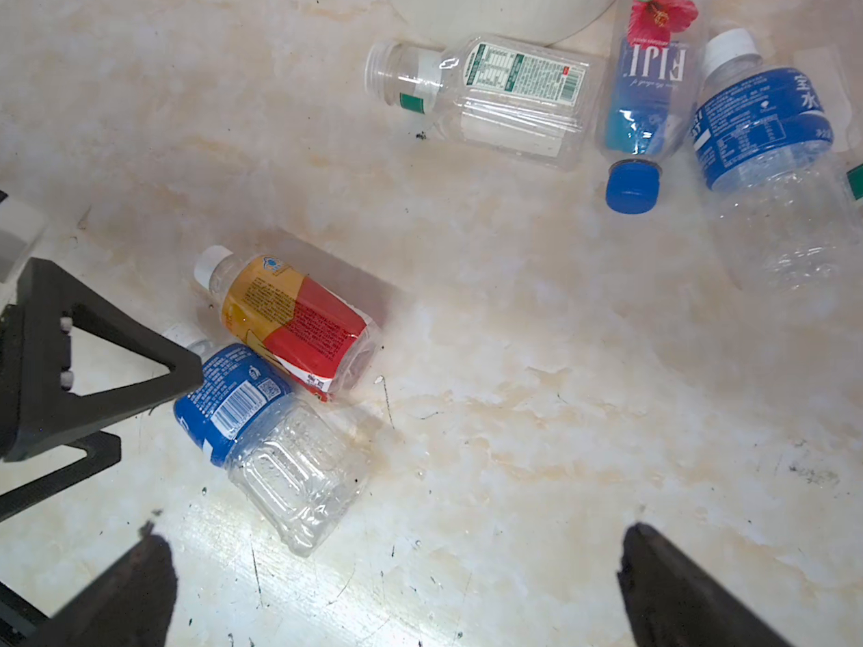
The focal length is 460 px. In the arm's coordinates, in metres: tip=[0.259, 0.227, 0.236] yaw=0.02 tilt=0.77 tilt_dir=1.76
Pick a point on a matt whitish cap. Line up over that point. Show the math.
Matt whitish cap: at (217, 252)
Going straight down, the gripper lands at: (445, 472)
Offset right in the picture ≈ -0.151 m
Offset up in the picture ≈ 0.138 m
Picture right, in the arm's axes = (cos(yaw), sin(yaw)) = (cos(0.02), sin(0.02)) = (1.000, 0.020)
Picture up, in the arm's axes = (-sin(yaw), cos(yaw)) = (-0.020, 1.000)
Move = offset right × picture right + offset up × picture up = -0.151 × (1.000, 0.020) + 0.138 × (-0.020, 1.000) = (-0.154, 0.135) m
New position = tip + move = (0.259, 0.227) + (-0.154, 0.135) = (0.105, 0.362) m
Distance to move = √((-0.154)² + 0.135²) = 0.205 m
Lined up before the move (within 0.02 m)? 0.205 ≥ 0.02, so no
